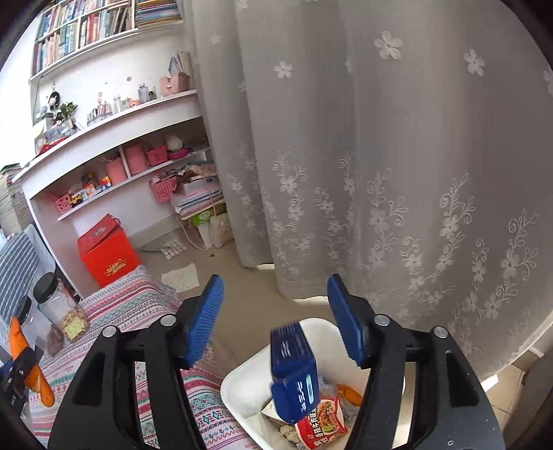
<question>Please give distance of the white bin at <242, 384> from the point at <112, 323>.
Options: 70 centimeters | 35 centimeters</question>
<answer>35 centimeters</answer>
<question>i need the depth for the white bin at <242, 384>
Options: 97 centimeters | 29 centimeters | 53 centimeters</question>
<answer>29 centimeters</answer>
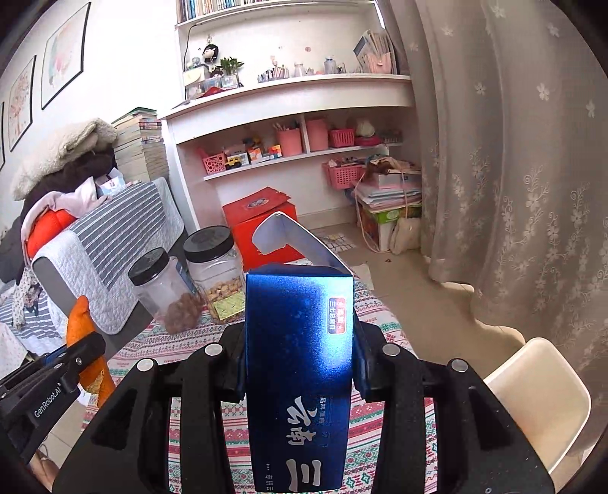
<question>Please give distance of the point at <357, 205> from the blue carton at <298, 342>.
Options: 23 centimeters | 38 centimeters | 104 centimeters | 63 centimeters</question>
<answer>104 centimeters</answer>
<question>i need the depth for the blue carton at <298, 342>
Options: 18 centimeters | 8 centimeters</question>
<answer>8 centimeters</answer>
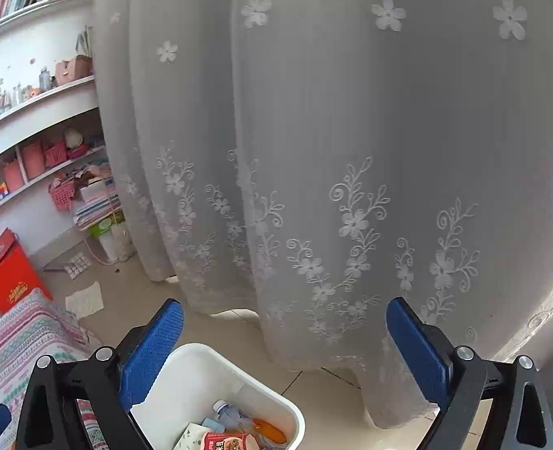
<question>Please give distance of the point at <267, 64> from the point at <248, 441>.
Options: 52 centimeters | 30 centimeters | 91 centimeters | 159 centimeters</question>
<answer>52 centimeters</answer>
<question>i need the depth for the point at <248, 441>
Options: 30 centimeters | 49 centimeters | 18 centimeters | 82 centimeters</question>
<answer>30 centimeters</answer>
